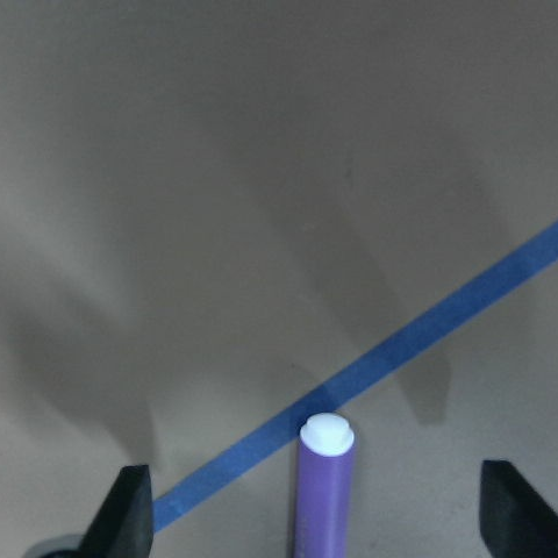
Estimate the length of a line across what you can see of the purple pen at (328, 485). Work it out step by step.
Physical size ≈ 1.5 cm
Edge pixels: (298, 484), (350, 487)
Apparent size = √((350 − 298)² + (487 − 484)²) = 52 px
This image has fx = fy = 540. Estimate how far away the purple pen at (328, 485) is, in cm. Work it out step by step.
Depth = focal length × physical size / apparent size = 540 × 1.5 / 52 = 15.6 cm
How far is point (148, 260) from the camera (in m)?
0.142
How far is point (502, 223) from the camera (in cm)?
14.5
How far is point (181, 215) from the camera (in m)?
0.139
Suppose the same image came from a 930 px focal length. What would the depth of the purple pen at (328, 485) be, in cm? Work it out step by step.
Depth = focal length × physical size / apparent size = 930 × 1.5 / 52 = 26.8 cm
